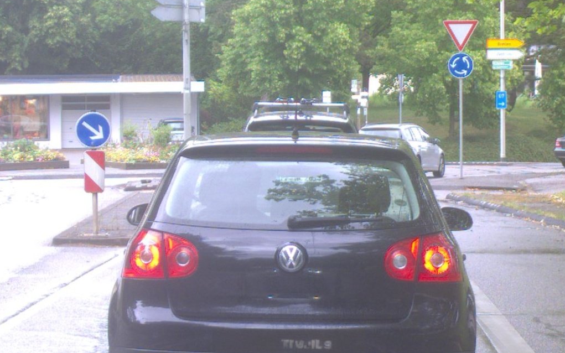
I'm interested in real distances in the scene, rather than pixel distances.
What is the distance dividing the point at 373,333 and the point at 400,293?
0.22 metres

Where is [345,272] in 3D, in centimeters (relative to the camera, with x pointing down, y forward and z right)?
(41, 820, 27)

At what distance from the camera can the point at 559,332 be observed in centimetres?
1392

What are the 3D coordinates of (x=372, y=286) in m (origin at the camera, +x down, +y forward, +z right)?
(0.48, 8.29, 0.39)

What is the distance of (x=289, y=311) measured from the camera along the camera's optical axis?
8.19 metres

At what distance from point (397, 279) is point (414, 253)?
316 mm

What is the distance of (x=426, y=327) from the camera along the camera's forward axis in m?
8.25

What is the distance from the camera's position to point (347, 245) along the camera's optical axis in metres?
8.30

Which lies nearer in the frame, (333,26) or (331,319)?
(331,319)

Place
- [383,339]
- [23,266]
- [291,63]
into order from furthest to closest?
1. [291,63]
2. [23,266]
3. [383,339]

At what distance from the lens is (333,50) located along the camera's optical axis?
7852cm

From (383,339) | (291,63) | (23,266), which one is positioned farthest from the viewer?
(291,63)

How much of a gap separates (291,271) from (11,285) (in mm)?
9529

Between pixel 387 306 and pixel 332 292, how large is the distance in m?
0.25

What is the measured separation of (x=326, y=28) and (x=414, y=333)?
7152 cm

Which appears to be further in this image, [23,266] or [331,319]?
[23,266]

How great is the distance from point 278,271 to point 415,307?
618 millimetres

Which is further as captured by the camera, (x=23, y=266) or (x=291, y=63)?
(x=291, y=63)

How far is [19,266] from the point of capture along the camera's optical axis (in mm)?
19477

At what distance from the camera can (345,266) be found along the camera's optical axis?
27.1 ft

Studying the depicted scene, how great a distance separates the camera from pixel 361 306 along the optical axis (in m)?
8.31

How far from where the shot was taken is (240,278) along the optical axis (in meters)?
8.28

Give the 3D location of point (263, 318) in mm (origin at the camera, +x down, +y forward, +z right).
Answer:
(608, 8180, -82)
